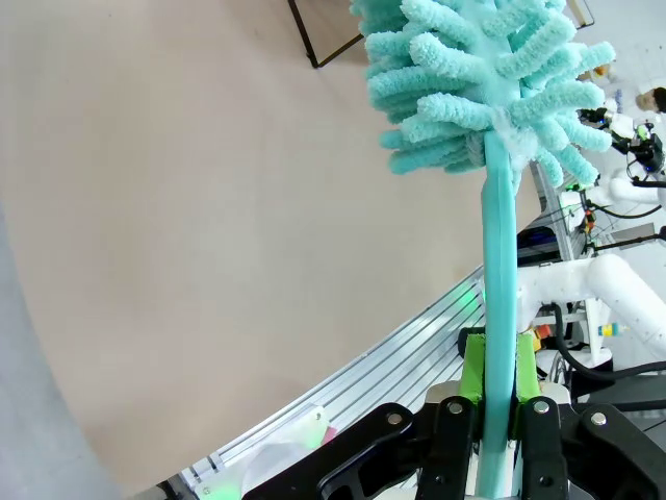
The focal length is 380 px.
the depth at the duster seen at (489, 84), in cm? About 10.5 cm
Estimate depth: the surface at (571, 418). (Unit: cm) About 8.7 cm
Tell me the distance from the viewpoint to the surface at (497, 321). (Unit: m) About 0.107 m
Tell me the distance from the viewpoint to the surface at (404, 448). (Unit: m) About 0.094 m
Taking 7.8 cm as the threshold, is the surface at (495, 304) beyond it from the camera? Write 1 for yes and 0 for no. 1
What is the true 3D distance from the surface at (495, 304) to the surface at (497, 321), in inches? About 0.2 in
